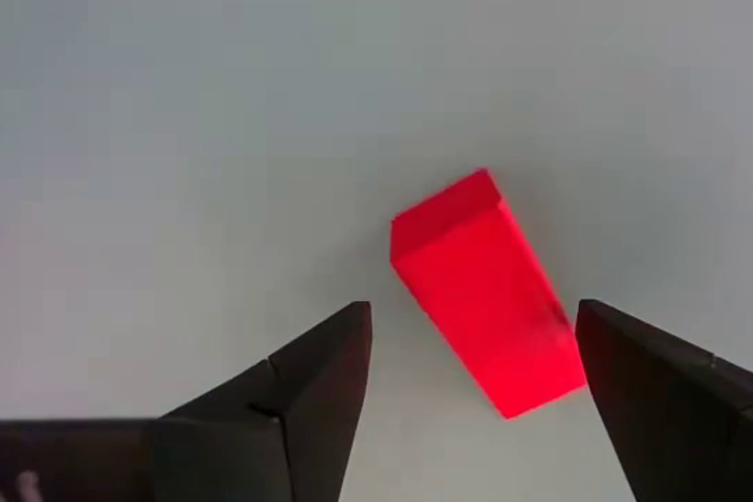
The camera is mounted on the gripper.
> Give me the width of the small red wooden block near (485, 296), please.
2.9cm
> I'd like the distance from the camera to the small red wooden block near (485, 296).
10.8cm
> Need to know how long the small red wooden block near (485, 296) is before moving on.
6.3cm
